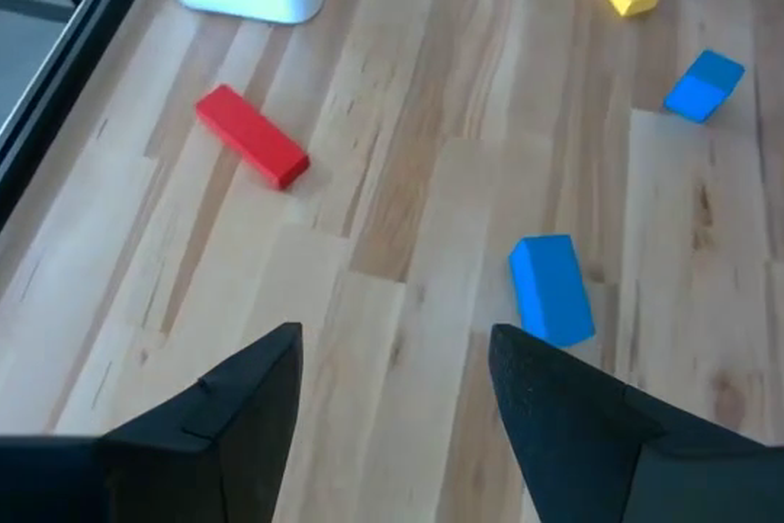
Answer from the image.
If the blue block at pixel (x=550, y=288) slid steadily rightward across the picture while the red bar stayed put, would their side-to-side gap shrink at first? no
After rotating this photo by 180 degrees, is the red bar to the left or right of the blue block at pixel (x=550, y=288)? right
